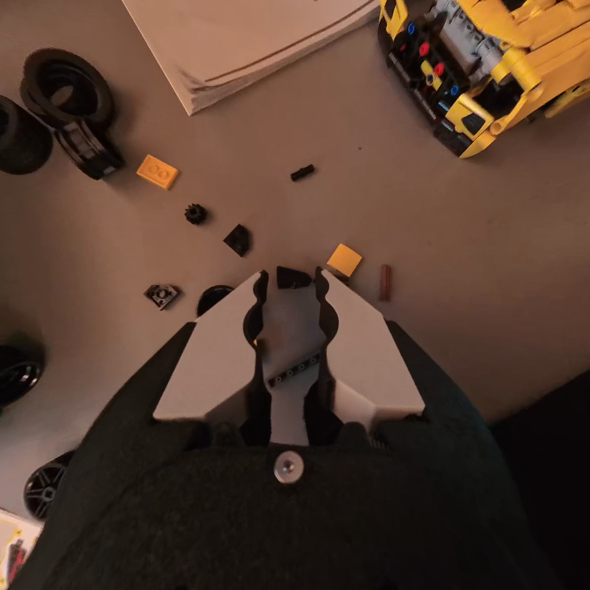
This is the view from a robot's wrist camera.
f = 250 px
Camera-to-spot at (403, 250) range?
Options: 16.5 cm | 26.4 cm | 10.3 cm | 42.2 cm
Answer: 16.5 cm
Camera-to-yellow tile at (344, 259) range?
Options: 16.0 cm | 3.4 cm | 7.3 cm | 35.1 cm
Answer: 16.0 cm
Camera-to-grey table at (415, 223) range?
Options: 16.7 cm | 4.8 cm | 11.0 cm | 7.3 cm
Answer: 16.7 cm
Camera-to-spot at (403, 153) range?
Options: 17.2 cm | 1.9 cm | 3.9 cm | 8.2 cm
Answer: 17.2 cm
Camera-to-spot at (173, 76) range?
Options: 4.4 cm | 17.7 cm | 35.5 cm | 8.8 cm
Answer: 17.7 cm
